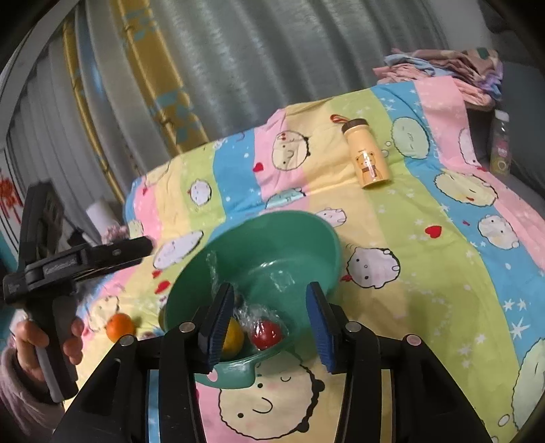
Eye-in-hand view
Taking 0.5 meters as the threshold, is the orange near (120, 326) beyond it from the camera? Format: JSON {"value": false}
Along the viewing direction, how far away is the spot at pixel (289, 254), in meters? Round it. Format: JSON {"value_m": 0.29}
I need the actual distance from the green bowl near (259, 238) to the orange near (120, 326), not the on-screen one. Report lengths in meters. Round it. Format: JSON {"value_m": 0.30}
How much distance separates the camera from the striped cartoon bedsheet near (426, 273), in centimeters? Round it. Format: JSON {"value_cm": 19}
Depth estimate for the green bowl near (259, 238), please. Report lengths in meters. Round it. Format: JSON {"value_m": 0.30}
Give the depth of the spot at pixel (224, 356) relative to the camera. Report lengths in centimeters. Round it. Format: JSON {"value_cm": 19}
